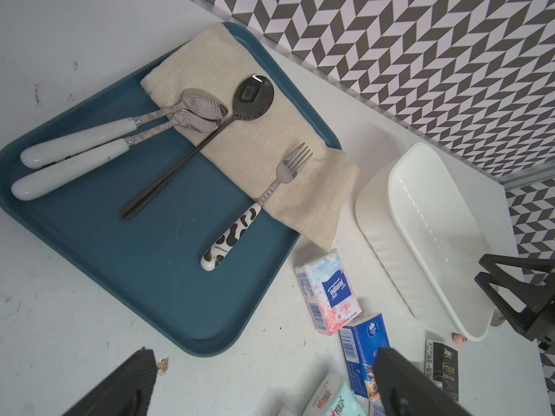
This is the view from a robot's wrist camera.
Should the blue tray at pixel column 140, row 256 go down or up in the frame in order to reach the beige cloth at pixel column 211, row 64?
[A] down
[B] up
B
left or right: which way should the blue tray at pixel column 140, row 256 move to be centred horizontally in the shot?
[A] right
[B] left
A
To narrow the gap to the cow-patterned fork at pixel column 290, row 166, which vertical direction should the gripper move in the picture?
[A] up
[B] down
A
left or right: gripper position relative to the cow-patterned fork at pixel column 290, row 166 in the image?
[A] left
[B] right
A
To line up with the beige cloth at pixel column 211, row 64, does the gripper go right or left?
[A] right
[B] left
B
